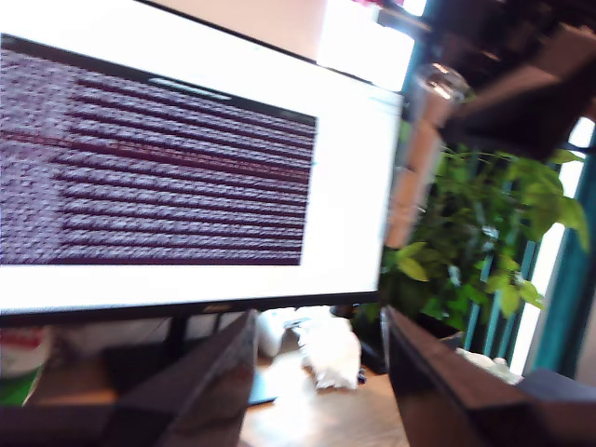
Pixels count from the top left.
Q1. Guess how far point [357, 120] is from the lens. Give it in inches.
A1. Maybe 23.5 inches.

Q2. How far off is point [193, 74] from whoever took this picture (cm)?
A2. It's roughly 45.7 centimetres from the lens.

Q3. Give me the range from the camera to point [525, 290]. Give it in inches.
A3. Looks like 30.3 inches.

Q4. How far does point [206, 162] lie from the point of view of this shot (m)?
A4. Maybe 0.479 metres.

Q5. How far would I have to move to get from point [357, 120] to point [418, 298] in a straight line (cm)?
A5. That's roughly 33.4 centimetres.

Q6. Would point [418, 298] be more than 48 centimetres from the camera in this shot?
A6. Yes.

